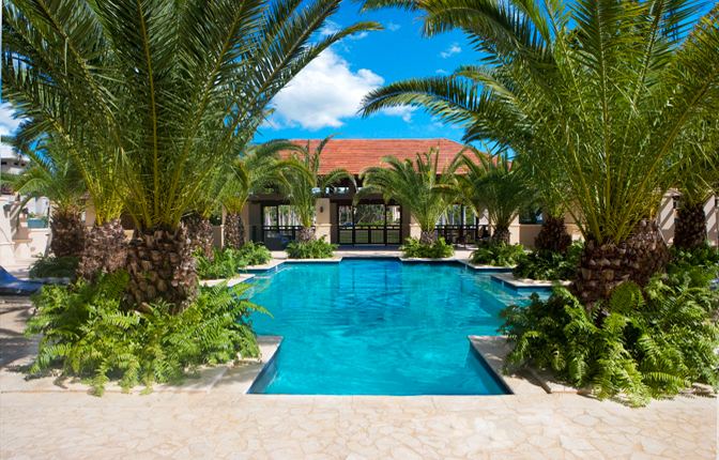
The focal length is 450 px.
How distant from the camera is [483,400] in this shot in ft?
13.8

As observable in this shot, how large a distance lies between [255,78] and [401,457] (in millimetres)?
4129

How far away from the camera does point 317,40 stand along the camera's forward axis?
5.07 metres

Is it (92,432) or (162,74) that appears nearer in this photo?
(92,432)

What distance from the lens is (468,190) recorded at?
17188 mm

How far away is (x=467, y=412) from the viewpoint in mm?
3945

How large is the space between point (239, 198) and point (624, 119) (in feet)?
44.3

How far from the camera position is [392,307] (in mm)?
9828

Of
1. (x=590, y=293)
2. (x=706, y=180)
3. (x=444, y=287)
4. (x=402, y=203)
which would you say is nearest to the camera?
(x=590, y=293)

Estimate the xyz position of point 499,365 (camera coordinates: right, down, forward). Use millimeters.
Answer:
(1626, 1576, 5207)

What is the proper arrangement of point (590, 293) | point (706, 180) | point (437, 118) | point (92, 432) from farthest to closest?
point (706, 180) > point (437, 118) > point (590, 293) > point (92, 432)

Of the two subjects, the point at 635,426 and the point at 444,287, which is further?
the point at 444,287

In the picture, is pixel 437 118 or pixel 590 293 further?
pixel 437 118

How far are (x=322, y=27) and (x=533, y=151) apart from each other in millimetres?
3152

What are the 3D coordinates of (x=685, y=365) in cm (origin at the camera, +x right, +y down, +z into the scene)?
(323, 134, 443)

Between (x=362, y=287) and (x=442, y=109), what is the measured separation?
7.21 metres

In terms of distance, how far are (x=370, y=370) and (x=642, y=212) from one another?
152 inches

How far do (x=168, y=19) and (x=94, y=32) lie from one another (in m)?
1.08

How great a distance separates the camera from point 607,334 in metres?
4.56

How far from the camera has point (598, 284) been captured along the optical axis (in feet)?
17.0

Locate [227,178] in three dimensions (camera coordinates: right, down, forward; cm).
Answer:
(-364, -143, 1231)

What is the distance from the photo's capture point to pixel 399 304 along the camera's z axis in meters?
10.2

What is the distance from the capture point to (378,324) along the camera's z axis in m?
8.34
